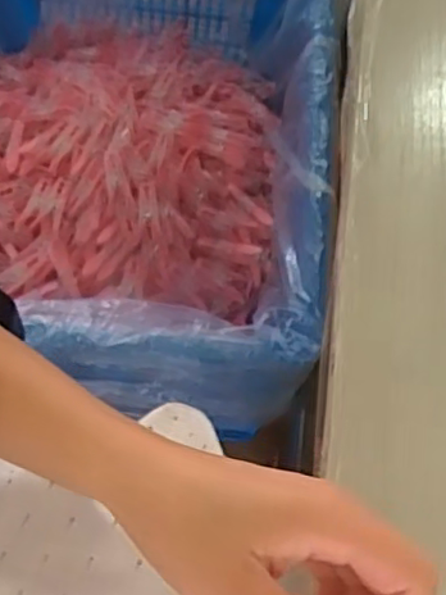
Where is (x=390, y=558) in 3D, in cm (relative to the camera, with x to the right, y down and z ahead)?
(5.5, 8.6, 25.0)

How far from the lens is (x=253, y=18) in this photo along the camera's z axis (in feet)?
3.918

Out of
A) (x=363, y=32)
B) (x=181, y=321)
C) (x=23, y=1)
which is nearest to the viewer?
(x=363, y=32)

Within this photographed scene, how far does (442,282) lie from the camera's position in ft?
1.214

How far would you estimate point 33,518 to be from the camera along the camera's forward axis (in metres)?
0.376

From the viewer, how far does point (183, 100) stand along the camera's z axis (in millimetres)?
1013

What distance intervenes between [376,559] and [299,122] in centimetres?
66.8

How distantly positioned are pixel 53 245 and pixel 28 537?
53.3 cm

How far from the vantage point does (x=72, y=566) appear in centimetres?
36.3

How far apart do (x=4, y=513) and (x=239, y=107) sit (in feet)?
2.621

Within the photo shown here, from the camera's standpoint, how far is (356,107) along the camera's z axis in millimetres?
410

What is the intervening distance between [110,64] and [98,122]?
0.210 metres

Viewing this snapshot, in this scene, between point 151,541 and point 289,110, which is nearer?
point 151,541

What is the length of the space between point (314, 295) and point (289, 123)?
10.75 inches

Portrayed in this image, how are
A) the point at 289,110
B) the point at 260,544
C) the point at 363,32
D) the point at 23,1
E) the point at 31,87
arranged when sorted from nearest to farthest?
1. the point at 260,544
2. the point at 363,32
3. the point at 289,110
4. the point at 31,87
5. the point at 23,1

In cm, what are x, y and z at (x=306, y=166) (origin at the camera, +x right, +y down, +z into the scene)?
(8.9, -14.1, 81.2)

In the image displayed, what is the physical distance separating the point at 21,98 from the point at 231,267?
0.355 m

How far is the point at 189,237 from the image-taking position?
90.3 centimetres

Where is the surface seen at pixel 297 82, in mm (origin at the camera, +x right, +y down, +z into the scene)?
(85, -244, 862)

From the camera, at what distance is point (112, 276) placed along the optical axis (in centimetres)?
86.2

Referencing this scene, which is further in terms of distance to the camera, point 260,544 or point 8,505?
point 8,505

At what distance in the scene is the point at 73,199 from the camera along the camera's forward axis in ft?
2.916

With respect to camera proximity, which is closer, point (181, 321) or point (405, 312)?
point (405, 312)
